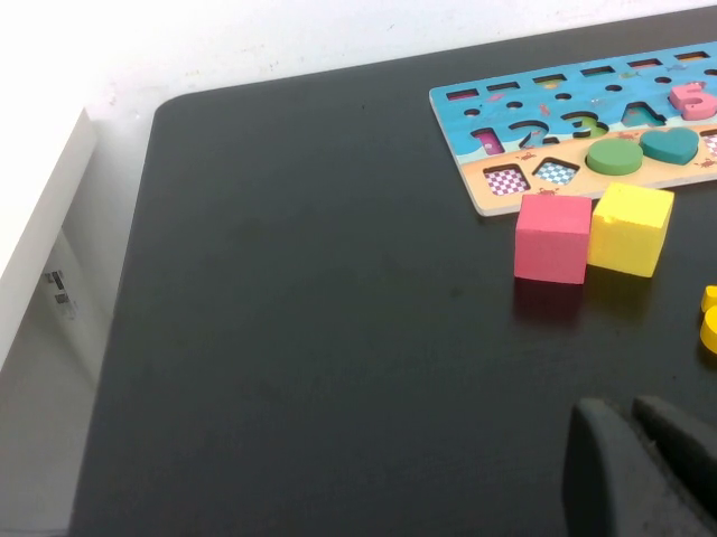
Next, the distance between the spot at 543,344 and the spot at 56,261. In mm, please.
Answer:
492 millimetres
how far is it the spot at 163,508 to the spot at 511,468
In mm, please.
Answer:
159 millimetres
which of the spot at 163,508 and the spot at 56,261 does the camera see from farther away
Answer:
the spot at 56,261
Depth reading at the spot at 505,160? In mm, please.
Answer:
507 millimetres
Depth order question: does the spot at 440,114 come after the spot at 543,344 going away from the camera?
Answer:
yep
Tell me which of the spot at 511,468 and the spot at 392,247 sits nearer to the lens.
Answer:
the spot at 511,468
Between the spot at 440,114 and the spot at 505,160, how far is it? In mm, please.
Answer:
91 millimetres
